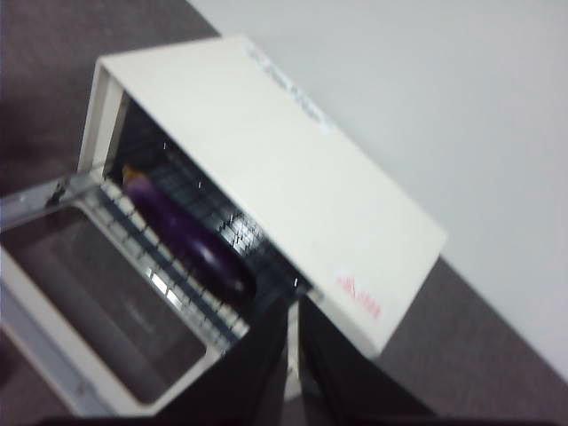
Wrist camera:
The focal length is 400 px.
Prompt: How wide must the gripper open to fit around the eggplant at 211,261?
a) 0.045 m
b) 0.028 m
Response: a

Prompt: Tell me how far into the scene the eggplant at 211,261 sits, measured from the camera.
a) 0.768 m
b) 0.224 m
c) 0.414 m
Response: c

